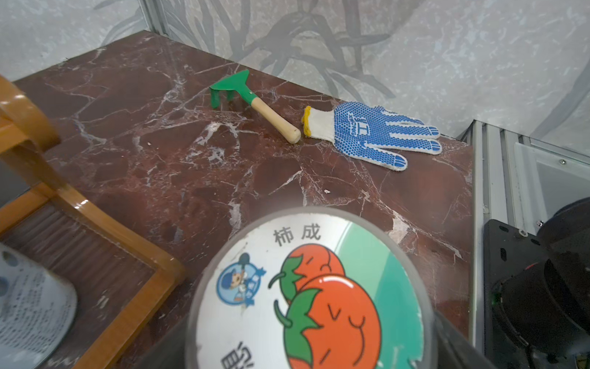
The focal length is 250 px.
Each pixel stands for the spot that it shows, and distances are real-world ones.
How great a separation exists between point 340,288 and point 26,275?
0.213 m

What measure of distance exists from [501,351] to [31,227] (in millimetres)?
461

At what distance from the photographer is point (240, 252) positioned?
9.8cm

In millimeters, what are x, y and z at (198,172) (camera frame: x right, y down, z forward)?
(-122, -15, 325)

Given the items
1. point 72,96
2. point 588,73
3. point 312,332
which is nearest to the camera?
point 312,332

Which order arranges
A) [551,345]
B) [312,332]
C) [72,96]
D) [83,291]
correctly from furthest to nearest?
1. [72,96]
2. [83,291]
3. [551,345]
4. [312,332]

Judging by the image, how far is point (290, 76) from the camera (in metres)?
0.551

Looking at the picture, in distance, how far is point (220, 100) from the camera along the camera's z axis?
42.3 cm

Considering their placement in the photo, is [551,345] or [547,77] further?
[547,77]

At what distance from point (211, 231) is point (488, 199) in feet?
1.166

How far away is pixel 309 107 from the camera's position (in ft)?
1.330

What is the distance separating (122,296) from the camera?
23.1cm

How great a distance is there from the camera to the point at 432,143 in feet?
1.223

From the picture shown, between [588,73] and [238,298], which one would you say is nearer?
[238,298]

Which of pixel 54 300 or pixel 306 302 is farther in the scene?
pixel 54 300

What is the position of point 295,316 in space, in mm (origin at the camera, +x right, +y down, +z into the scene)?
(0, 41, 82)

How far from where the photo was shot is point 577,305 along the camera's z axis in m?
0.166

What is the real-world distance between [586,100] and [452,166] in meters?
0.219

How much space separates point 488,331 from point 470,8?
390 millimetres

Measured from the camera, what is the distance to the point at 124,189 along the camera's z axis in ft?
1.001

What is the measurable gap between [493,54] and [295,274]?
45.7 centimetres

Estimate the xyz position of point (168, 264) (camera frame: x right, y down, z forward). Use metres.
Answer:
(-0.105, 0.062, 0.214)

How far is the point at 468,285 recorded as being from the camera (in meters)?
0.245
